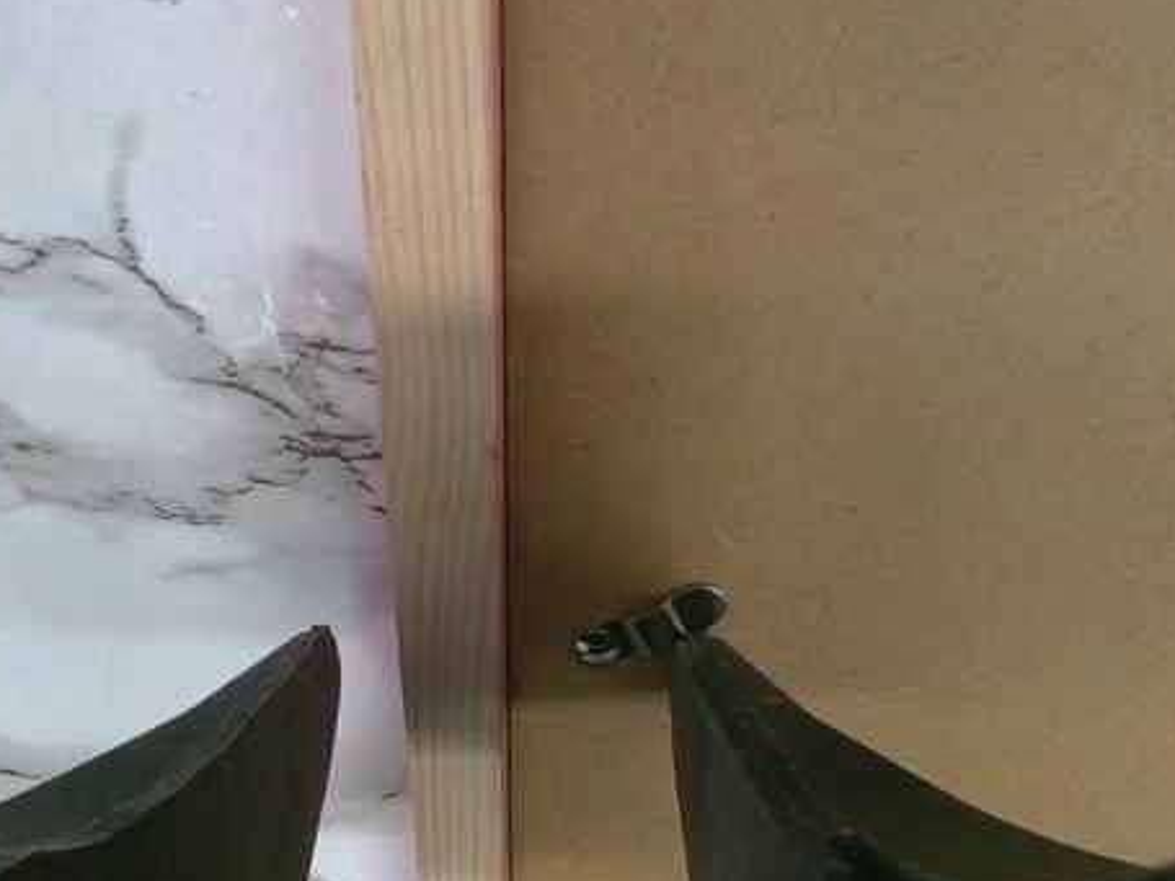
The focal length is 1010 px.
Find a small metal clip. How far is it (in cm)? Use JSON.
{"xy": [652, 621], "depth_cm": 15.0}
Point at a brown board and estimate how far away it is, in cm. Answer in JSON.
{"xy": [936, 290], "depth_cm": 12.4}
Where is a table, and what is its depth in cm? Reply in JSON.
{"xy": [32, 290], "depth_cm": 13.7}
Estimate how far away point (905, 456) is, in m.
0.135
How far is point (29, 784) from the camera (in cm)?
18.6
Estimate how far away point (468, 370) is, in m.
0.123
